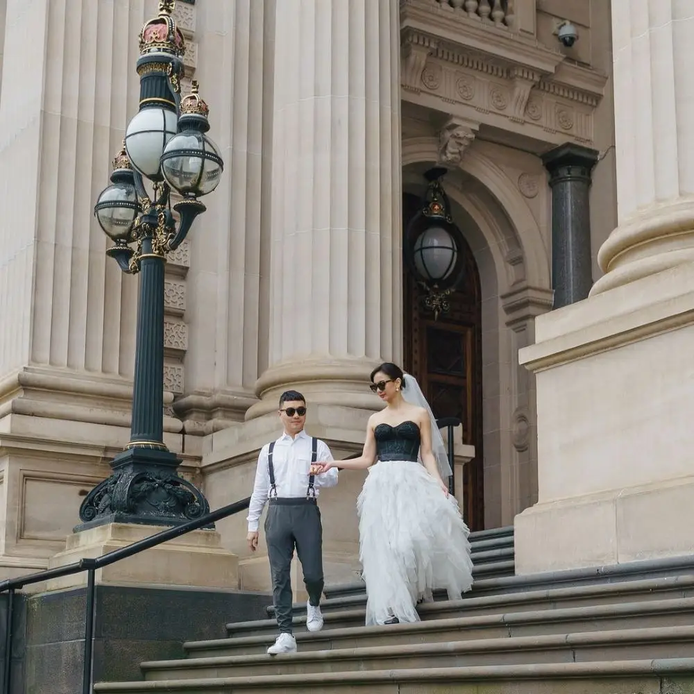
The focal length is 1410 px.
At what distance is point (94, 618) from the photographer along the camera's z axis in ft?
34.6

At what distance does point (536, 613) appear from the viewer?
25.4 ft

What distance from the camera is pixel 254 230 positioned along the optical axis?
1497 centimetres

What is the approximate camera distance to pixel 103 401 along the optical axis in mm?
13711

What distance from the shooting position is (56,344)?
1369 centimetres

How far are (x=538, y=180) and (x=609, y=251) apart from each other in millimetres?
9494

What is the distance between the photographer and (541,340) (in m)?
9.54

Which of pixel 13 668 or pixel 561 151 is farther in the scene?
pixel 561 151

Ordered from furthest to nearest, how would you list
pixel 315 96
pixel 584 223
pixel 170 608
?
1. pixel 584 223
2. pixel 315 96
3. pixel 170 608

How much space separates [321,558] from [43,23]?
7079 millimetres

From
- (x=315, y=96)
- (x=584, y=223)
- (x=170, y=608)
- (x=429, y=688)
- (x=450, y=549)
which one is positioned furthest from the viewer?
(x=584, y=223)

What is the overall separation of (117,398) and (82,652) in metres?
3.74

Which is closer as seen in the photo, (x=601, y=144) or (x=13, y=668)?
(x=13, y=668)

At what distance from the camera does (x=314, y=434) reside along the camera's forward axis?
1214 cm

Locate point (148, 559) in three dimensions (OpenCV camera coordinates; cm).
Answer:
(-154, 165, 1103)

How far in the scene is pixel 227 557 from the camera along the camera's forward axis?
1146 centimetres

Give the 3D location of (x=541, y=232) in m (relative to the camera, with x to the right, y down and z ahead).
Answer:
(2.57, -1.51, 18.70)

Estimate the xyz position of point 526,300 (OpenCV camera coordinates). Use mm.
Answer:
(2318, -596, 18281)

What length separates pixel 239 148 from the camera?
15.0 meters

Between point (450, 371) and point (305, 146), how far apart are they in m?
5.71

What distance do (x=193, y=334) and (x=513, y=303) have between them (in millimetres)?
5410

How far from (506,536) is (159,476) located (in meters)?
2.72

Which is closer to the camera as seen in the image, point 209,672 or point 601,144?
point 209,672
